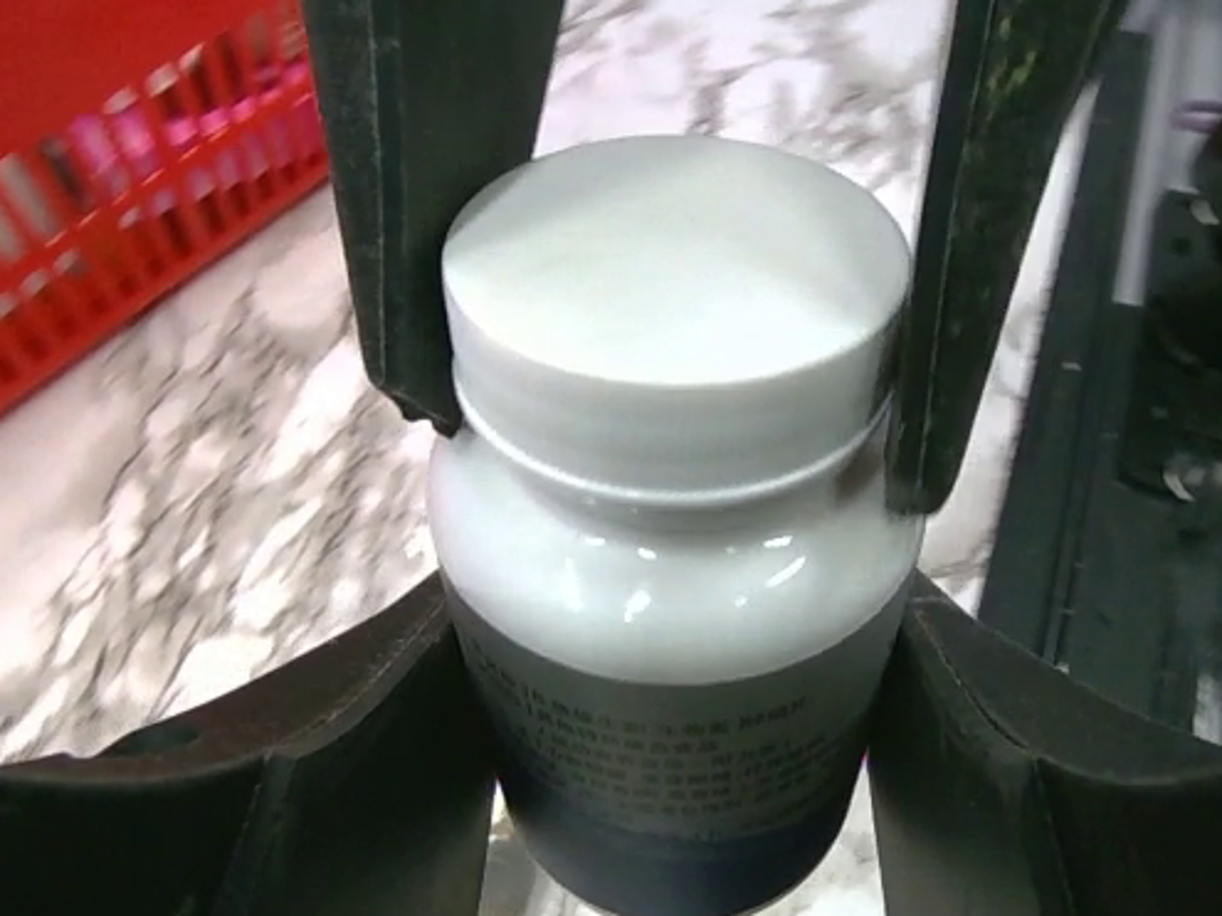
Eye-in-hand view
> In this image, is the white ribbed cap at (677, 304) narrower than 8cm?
yes
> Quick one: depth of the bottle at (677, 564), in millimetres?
79mm
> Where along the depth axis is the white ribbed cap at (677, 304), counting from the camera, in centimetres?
7.4cm
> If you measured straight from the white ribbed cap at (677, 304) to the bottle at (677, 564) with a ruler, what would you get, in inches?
0.8in
